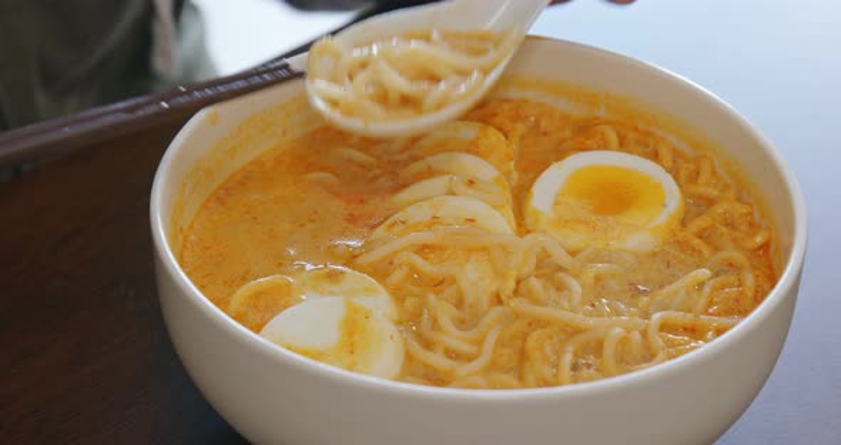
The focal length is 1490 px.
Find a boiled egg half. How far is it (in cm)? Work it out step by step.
Pixel: (325, 318)
Endpoints: (235, 293), (402, 341)
Size in pixels = √((402 − 235)² + (341 − 293)²) = 174 px
Physical size ≈ 4.5 cm
Distance = focal length × physical size ÷ size in pixels = 1490 × 4.5 ÷ 174 = 38.5 cm
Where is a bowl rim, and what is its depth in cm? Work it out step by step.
Pixel: (498, 395)
Endpoints: (184, 293), (806, 247)
Size in pixels = √((806 − 184)² + (293 − 247)²) = 624 px
Physical size ≈ 14.5 cm
Distance = focal length × physical size ÷ size in pixels = 1490 × 14.5 ÷ 624 = 34.6 cm
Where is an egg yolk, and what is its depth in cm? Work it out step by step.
Pixel: (615, 193)
Endpoints: (563, 184), (663, 201)
Size in pixels = √((663 − 563)² + (201 − 184)²) = 101 px
Physical size ≈ 3.1 cm
Distance = focal length × physical size ÷ size in pixels = 1490 × 3.1 ÷ 101 = 45.7 cm
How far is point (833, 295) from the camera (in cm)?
44.8
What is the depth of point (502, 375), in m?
0.387
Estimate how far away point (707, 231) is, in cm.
44.9
